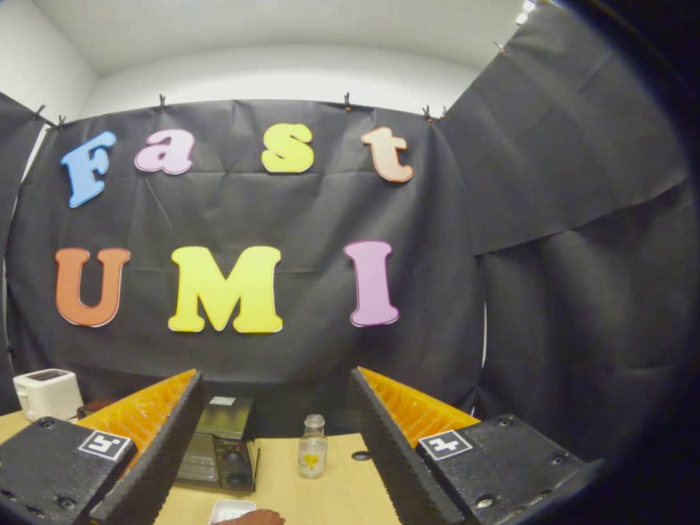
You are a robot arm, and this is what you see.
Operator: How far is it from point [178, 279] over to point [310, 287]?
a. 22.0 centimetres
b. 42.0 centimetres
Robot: b
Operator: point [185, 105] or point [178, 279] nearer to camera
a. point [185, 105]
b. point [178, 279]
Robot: b
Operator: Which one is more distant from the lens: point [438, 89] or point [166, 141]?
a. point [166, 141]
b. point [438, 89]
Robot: b
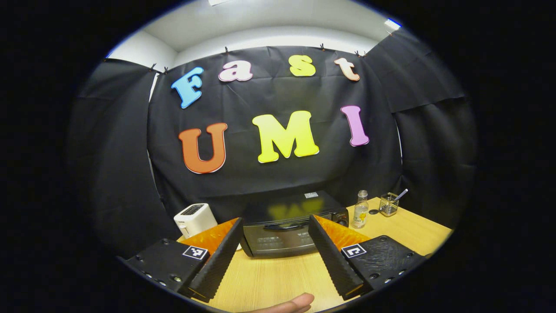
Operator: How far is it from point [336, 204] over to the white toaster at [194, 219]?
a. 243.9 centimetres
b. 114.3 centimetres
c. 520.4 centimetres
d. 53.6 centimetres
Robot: d
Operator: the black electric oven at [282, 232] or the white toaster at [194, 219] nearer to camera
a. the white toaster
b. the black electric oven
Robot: b
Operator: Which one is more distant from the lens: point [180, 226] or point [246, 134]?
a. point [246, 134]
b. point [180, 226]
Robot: a
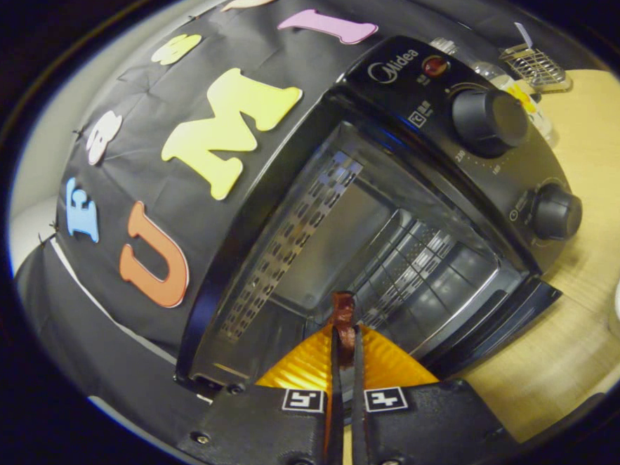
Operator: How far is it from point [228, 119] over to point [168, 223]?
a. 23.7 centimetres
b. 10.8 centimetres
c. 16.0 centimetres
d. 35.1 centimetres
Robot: d
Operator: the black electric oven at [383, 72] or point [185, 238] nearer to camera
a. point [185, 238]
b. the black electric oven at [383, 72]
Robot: b
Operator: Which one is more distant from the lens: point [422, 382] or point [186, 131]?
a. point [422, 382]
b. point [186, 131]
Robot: b
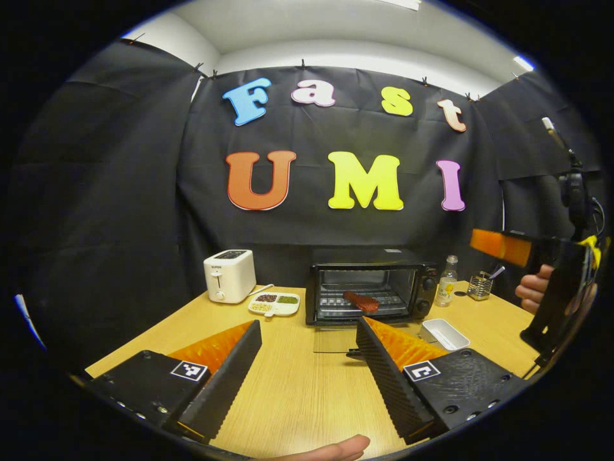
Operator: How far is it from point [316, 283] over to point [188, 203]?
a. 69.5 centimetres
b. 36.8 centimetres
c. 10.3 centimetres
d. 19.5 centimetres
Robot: a
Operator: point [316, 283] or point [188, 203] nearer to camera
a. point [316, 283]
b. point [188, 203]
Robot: a
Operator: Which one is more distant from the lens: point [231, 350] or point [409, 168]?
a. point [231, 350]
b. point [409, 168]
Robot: b
